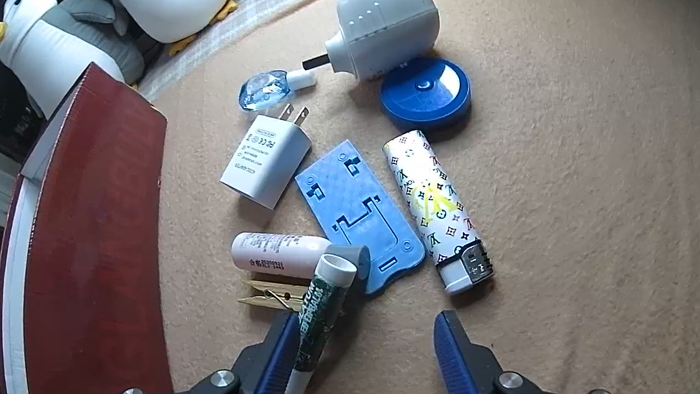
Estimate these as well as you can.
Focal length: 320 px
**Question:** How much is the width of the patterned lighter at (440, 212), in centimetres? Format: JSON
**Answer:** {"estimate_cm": 2.3}

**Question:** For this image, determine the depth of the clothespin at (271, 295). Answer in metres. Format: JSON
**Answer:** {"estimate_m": 0.153}

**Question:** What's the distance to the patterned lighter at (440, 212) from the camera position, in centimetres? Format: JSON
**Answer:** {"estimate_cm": 14.0}

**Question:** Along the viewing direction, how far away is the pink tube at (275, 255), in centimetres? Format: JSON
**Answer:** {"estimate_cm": 14.7}

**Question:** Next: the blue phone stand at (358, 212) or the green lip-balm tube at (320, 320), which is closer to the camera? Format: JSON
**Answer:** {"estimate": "green lip-balm tube"}

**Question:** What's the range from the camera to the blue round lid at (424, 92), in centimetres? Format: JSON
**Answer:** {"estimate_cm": 15.9}

